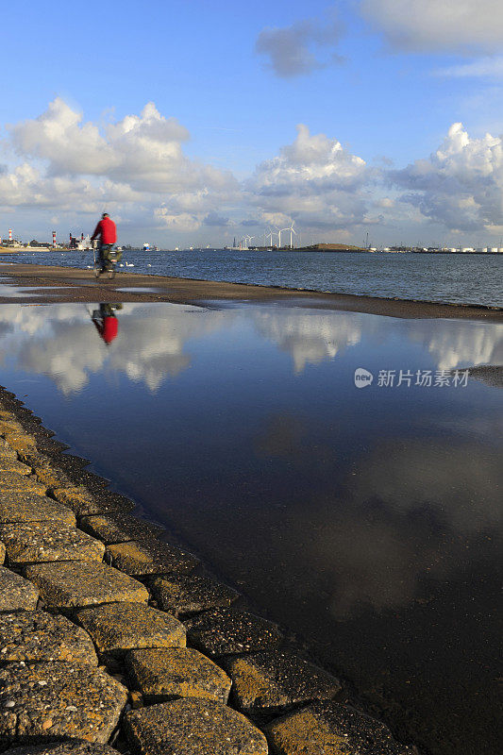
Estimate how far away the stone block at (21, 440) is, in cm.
573.0
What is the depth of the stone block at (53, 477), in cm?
489.8
